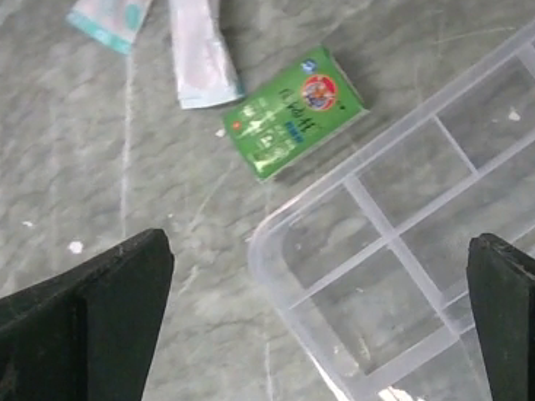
So how long's the green packet?
56 millimeters
depth from camera for the green packet
243 millimeters
Determine the physical width of the green packet.
34 millimeters
